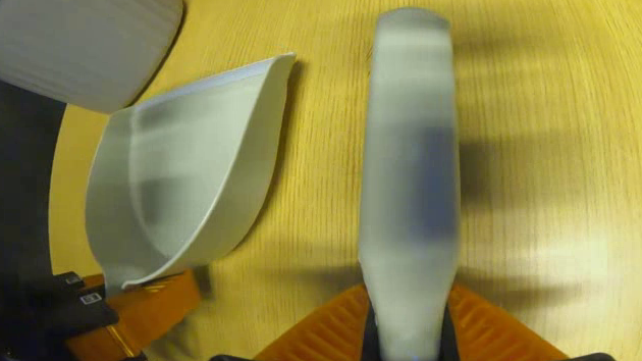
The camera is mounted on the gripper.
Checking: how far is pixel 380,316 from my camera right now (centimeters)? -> 10.5 centimeters
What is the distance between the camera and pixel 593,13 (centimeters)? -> 11.9 centimeters
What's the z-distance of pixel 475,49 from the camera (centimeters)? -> 15.4 centimeters
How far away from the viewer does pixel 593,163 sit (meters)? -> 0.117 meters
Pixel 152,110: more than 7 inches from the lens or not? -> Yep
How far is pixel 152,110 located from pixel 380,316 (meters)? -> 0.248 meters
